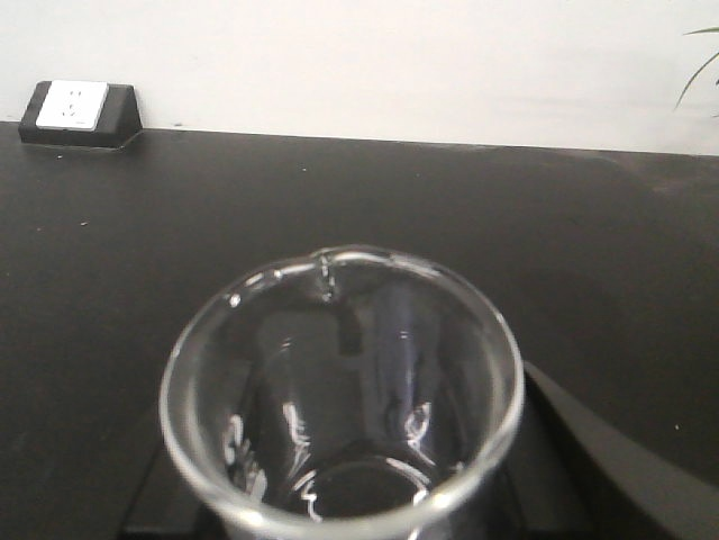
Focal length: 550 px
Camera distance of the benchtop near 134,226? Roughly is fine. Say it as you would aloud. Sixty-two centimetres.
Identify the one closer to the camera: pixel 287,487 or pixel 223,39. Pixel 287,487.
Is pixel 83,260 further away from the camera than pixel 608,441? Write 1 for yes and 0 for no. 1
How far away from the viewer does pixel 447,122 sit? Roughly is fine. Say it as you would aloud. Eighty-four centimetres.
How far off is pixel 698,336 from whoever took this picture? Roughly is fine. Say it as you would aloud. Forty-eight centimetres.
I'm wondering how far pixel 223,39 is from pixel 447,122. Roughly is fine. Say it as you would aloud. Thirty-five centimetres.
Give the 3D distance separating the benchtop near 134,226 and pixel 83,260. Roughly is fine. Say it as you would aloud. Seven centimetres.
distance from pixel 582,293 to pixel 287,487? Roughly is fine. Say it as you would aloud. Forty-seven centimetres.
